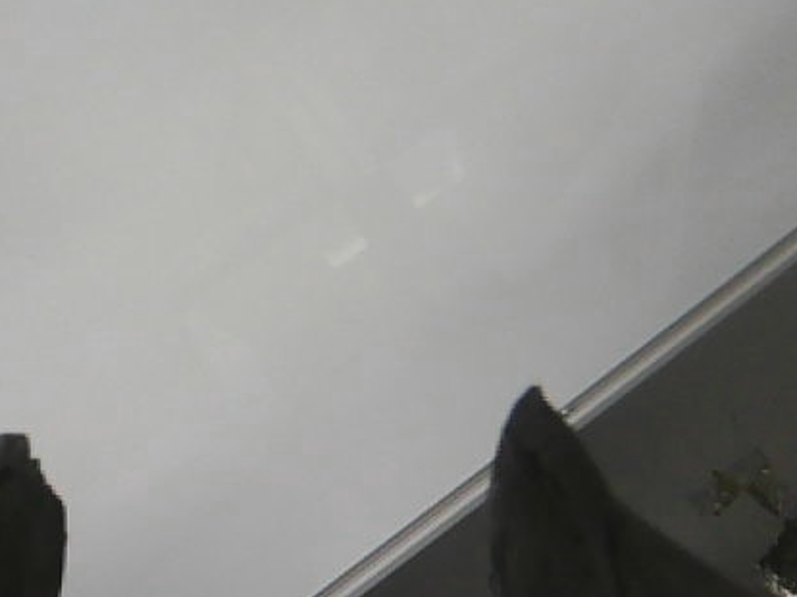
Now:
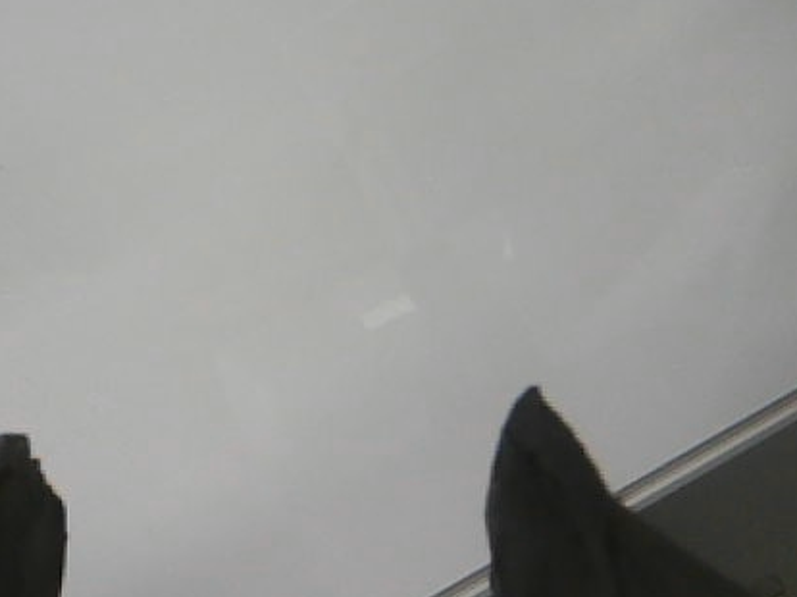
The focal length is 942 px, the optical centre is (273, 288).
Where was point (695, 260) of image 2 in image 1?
[619, 166]
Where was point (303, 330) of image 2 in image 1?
[233, 292]
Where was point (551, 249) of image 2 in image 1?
[472, 176]
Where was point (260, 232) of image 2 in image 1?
[173, 202]
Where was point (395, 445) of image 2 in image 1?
[345, 391]
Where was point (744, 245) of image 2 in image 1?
[665, 144]
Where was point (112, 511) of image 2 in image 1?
[71, 496]
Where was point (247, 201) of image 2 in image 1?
[154, 173]
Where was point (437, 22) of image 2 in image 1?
out of view
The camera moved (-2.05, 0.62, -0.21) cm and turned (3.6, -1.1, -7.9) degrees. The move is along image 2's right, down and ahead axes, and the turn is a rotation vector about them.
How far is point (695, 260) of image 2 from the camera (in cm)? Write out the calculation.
Same point in image 1: (619, 166)
Lens distortion: small
Corrected for the turn = (619, 166) rotated by (-3.6, 1.1, 7.9) degrees = (647, 275)
Disparity in x = 647 - 695 = -48 px
Pixels from centre = 647 - 273 = 374 px
Depth = (focal length * move right - pixels from centre * move ahead) / disparity = (942 * (-2.05) - 374 * (-0.21)) / (-48) = (-1931.1 - (-78.54)) / (-48) = -1852.56 / (-48) = 38.6 cm
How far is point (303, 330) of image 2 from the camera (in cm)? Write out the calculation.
Same point in image 1: (233, 292)
Lens distortion: small
Corrected for the turn = (233, 292) rotated by (-3.6, 1.1, 7.9) degrees = (247, 347)
Disparity in x = 247 - 303 = -56 px
Pixels from centre = 247 - 273 = -26 px
Depth = (focal length * move right - pixels from centre * move ahead) / disparity = (942 * (-2.05) - (-26) * (-0.21)) / (-56) = (-1931.1 - 5.46) / (-56) = -1936.56 / (-56) = 34.6 cm
